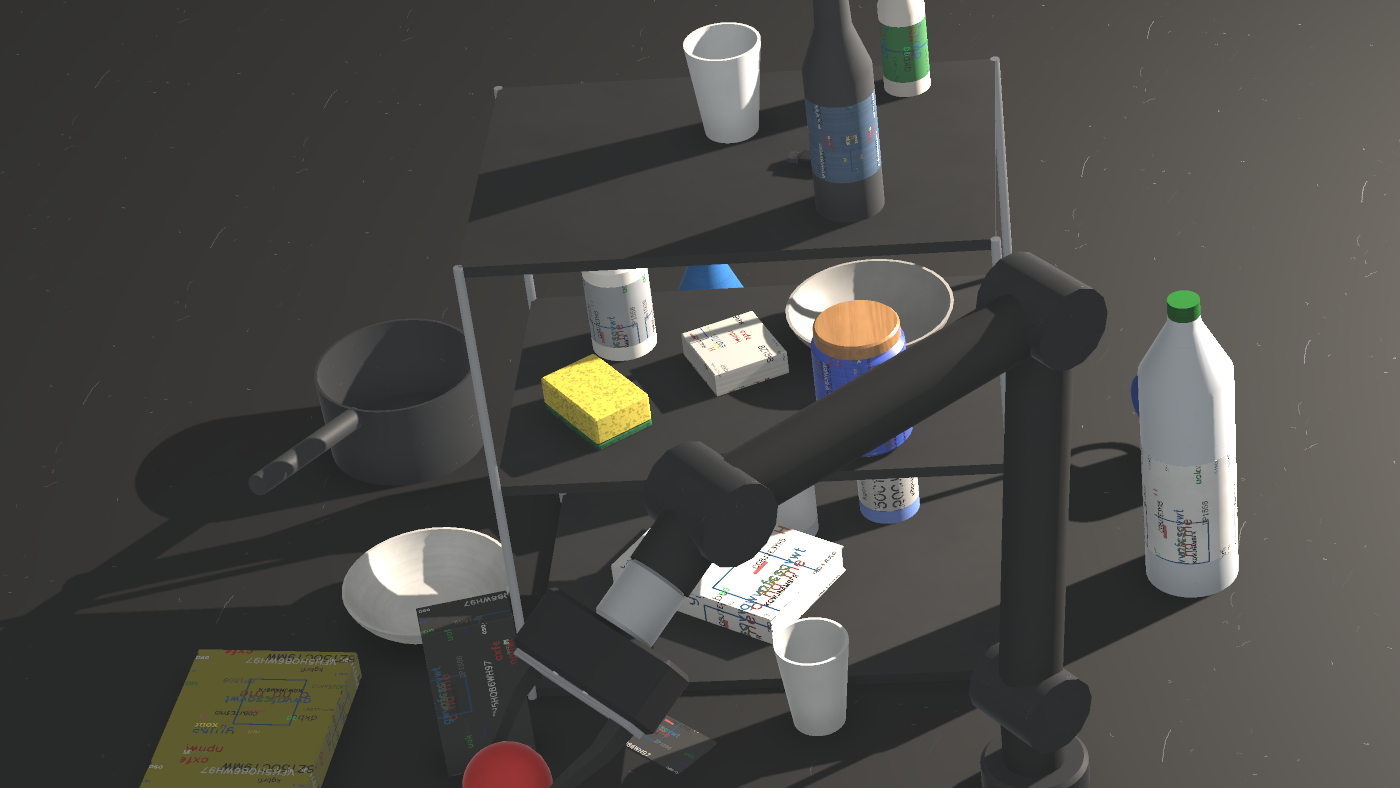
What depth would a depth sensor at the camera report for the point at 743,600?
a. 5.0 m b. 3.3 m
b
Of the card @ 672,745 and the point at 429,377, which one is farther from the camera?
a. the card @ 672,745 b. the point at 429,377
b
Could you estimate how far the box @ 470,672 is from the camera?
a. 3.1 m b. 2.2 m
a
How far is the point at 1103,143 beyond the bottle @ 1188,456 as seen from the camera?
a. 2.2 m b. 3.7 m c. 1.3 m d. 0.8 m
d
